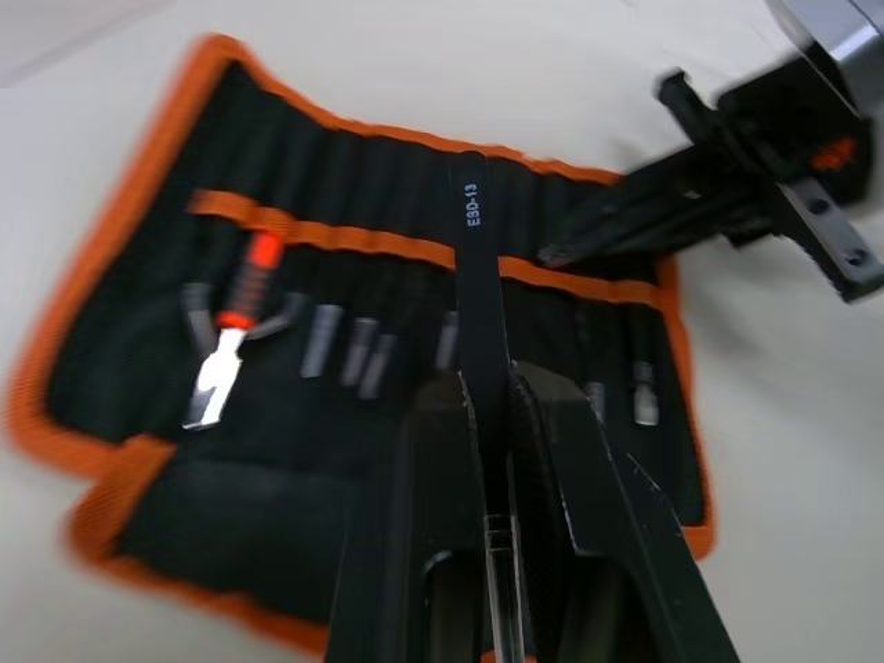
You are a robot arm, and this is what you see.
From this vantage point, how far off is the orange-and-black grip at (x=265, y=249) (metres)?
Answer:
approximately 0.191 metres
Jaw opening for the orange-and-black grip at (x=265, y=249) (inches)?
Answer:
approximately 0.4 inches
